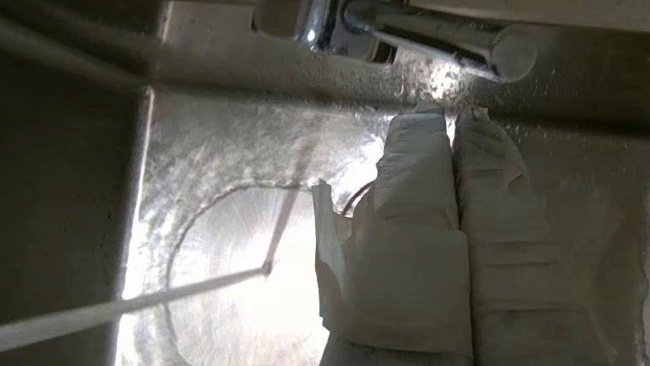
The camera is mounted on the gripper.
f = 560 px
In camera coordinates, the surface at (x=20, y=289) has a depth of 387 millimeters.
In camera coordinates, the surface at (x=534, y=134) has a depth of 407 millimeters.
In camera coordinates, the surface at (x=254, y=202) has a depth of 458 millimeters.
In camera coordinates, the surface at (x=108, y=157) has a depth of 443 millimeters.
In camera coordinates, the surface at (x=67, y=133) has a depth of 408 millimeters.
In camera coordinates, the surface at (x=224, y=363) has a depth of 467 millimeters.
